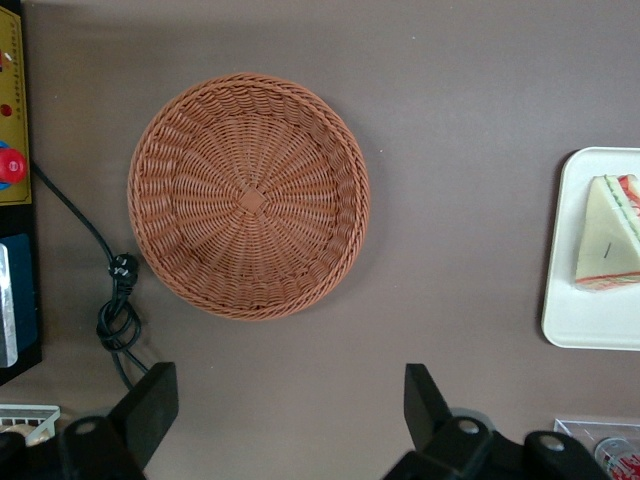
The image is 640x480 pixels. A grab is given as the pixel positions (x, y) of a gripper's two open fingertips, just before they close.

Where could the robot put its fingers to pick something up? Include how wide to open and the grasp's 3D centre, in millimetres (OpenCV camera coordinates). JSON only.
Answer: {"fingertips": [[109, 290], [139, 298]], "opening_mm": 44, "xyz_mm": [-278, 69, 542]}

